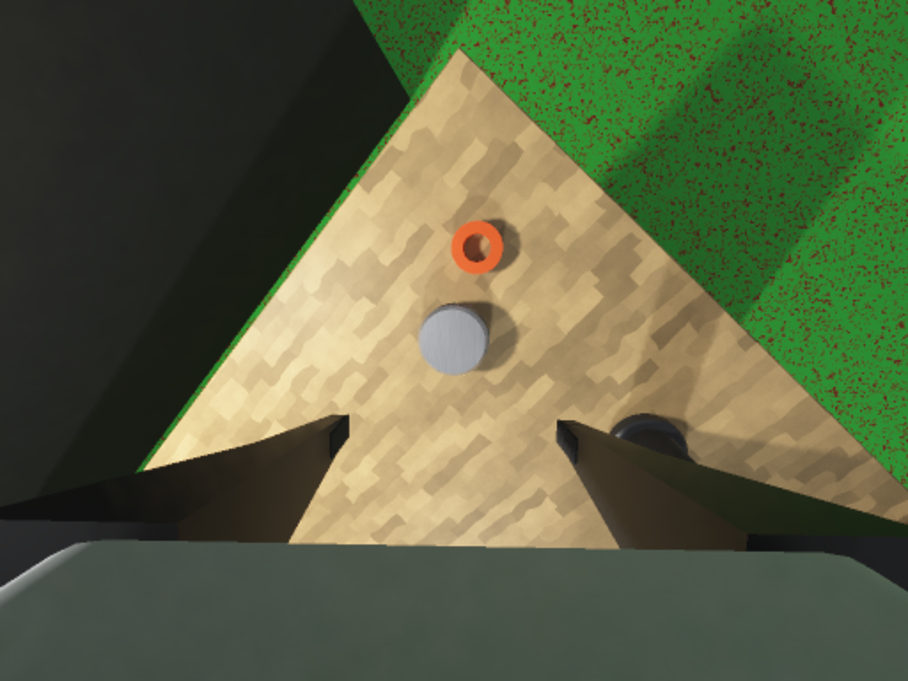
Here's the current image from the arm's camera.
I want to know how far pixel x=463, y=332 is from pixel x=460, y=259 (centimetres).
8.4
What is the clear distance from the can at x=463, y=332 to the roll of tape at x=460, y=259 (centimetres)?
3.8
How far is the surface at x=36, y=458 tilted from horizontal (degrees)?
90
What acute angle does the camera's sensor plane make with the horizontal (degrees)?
15
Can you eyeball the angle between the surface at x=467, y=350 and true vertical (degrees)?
90
